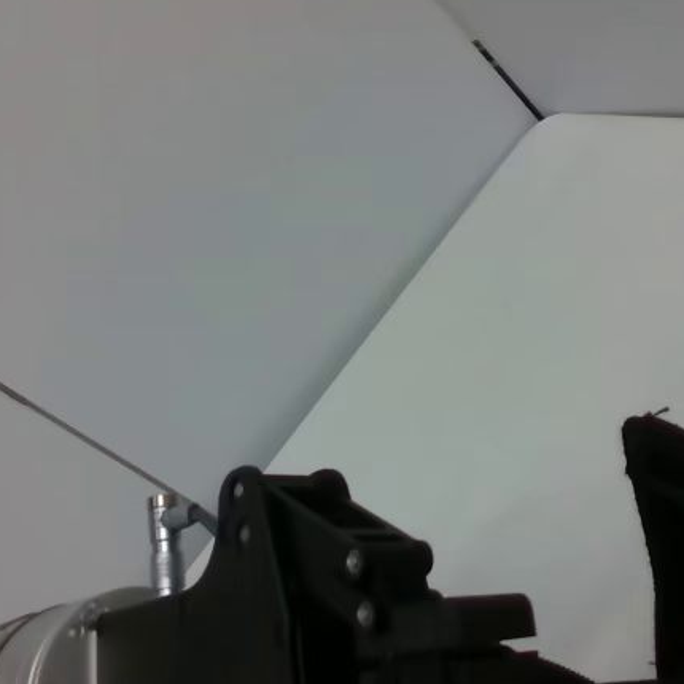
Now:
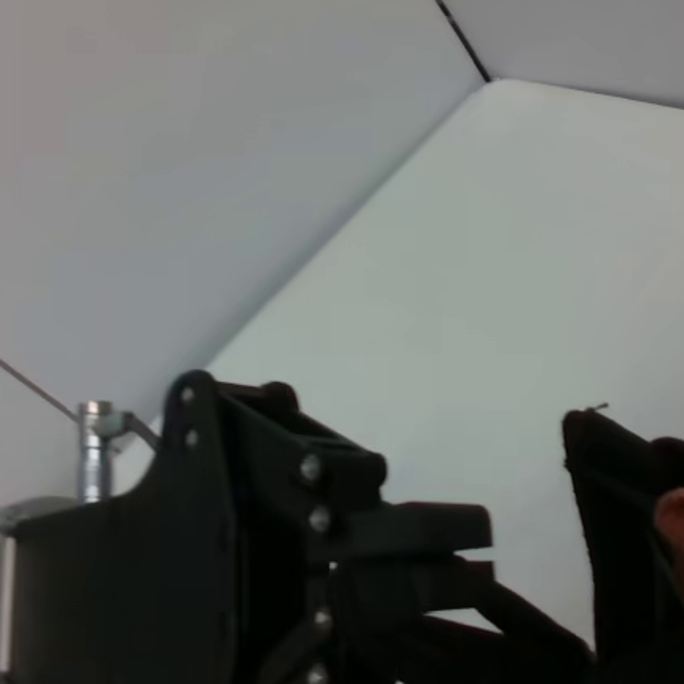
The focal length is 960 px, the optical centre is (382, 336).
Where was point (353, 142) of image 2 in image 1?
[412, 196]
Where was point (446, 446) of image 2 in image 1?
[532, 483]
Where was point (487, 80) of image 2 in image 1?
[539, 119]
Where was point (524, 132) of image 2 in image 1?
[579, 163]
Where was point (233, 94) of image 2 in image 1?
[290, 165]
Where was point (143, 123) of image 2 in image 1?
[209, 204]
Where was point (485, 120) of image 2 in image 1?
[540, 156]
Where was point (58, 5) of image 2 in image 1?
[117, 105]
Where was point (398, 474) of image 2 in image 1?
[487, 517]
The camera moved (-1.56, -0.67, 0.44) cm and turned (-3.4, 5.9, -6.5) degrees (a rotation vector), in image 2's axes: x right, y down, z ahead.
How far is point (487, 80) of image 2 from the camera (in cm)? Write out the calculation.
Same point in image 1: (539, 119)
Lens distortion: small
Corrected for the turn = (539, 119) rotated by (3.4, -5.9, 6.5) degrees = (467, 75)
Parallax in x = 467 - 487 = -20 px
Pixels from centre = 467 - 382 = 85 px
Depth = (focal length * move right - pixels from centre * move ahead) / parallax = (960 * (-1.56) - 85 * 0.44) / (-20) = (-1497.6 - 37.4) / (-20) = -1535 / (-20) = 76.8 cm
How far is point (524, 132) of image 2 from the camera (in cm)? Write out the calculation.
Same point in image 1: (579, 163)
Lens distortion: small
Corrected for the turn = (579, 163) rotated by (3.4, -5.9, 6.5) degrees = (501, 125)
Parallax in x = 501 - 524 = -23 px
Pixels from centre = 501 - 382 = 119 px
Depth = (focal length * move right - pixels from centre * move ahead) / parallax = (960 * (-1.56) - 119 * 0.44) / (-23) = (-1497.6 - 52.36) / (-23) = -1549.96 / (-23) = 67.4 cm
